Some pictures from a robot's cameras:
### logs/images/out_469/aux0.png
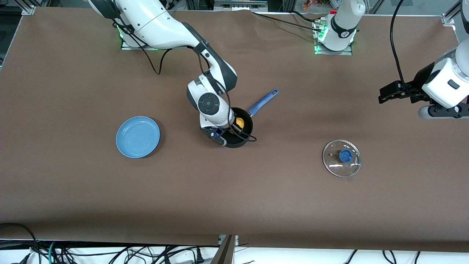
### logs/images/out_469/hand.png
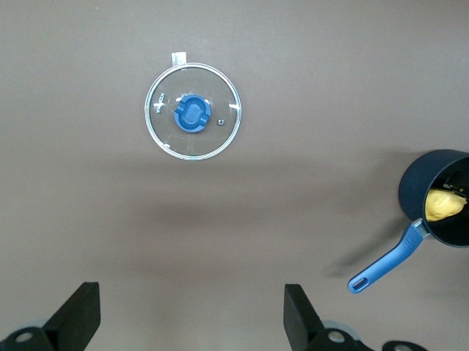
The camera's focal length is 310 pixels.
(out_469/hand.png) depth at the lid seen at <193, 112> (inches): 21
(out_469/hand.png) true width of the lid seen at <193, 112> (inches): 7
